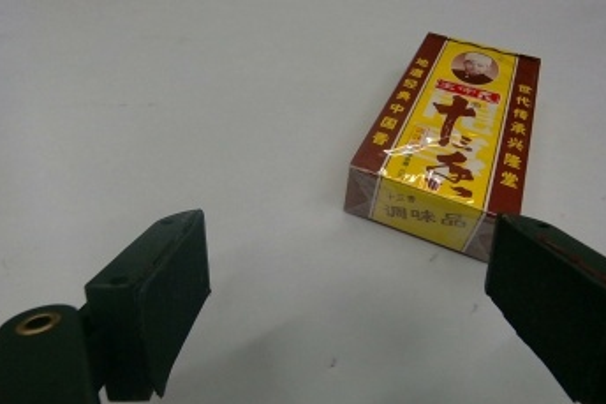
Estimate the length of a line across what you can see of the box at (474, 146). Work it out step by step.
Physical size: about 5.8 cm
Edge pixels: (380, 113), (526, 165)
Apparent size = sqrt((526 - 380)^2 + (165 - 113)^2) = 155 px
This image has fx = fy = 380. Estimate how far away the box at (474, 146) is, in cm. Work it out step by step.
Depth = focal length * physical size / apparent size = 380 * 5.8 / 155 = 14.2 cm
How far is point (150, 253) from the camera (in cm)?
7.4
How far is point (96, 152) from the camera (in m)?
0.171
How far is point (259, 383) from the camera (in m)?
0.111
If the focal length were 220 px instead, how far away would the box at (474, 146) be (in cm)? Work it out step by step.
Depth = focal length * physical size / apparent size = 220 * 5.8 / 155 = 8.2 cm
